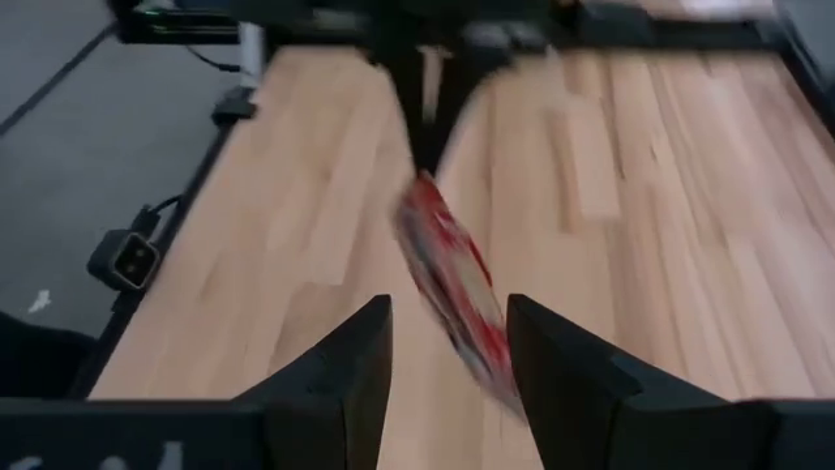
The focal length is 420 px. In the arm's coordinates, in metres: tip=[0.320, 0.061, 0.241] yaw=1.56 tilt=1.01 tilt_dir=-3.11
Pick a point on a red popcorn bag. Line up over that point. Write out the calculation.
Red popcorn bag: at (445, 261)
Going straight down, the gripper lands at: (453, 469)
Offset right in the image ~ -0.001 m
Offset up in the image ~ 0.038 m
Image right, in the arm's axes = (cos(yaw), sin(yaw)) = (cos(1.56), sin(1.56)) = (0.011, 1.000)
Image up, in the arm's axes = (-sin(yaw), cos(yaw)) = (-1.000, 0.011)
Move = offset right * image right + offset up * image up = -0.001 * (0.011, 1.000) + 0.038 * (-1.000, 0.011) = (-0.038, -0.001) m
New position = tip + move = (0.320, 0.061) + (-0.038, -0.001) = (0.282, 0.060) m
Distance to move = sqrt((-0.038)**2 + (-0.001)**2) = 0.038 m
Already lined up (within 0.02 m)? 0.038 >= 0.02, so no
